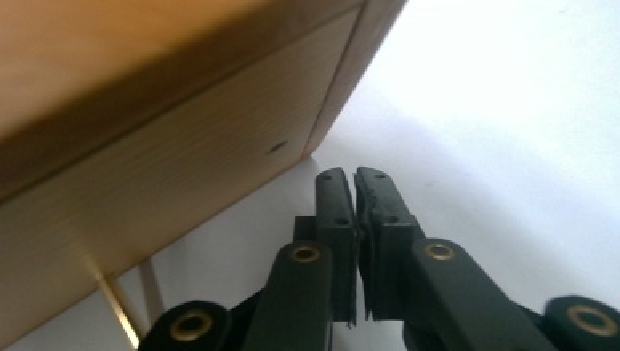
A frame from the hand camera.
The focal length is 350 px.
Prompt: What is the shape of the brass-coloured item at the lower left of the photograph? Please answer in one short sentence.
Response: It is long, thin and straight, like a rod.

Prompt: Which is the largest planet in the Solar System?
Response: Jupiter.

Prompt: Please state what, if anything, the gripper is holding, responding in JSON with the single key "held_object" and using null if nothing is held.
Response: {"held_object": null}

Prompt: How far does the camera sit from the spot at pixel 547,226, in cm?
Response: Roughly 12.4 cm.

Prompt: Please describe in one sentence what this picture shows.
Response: The picture shows a dark robotic gripper with its fingers close together above a pale surface, beside a light brown wooden object and a thin brass-coloured rod.

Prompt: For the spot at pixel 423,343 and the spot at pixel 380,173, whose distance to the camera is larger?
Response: The spot at pixel 380,173 is farther.

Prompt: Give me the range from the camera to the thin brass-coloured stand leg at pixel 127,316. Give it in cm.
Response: Estimated at 12.9 cm.

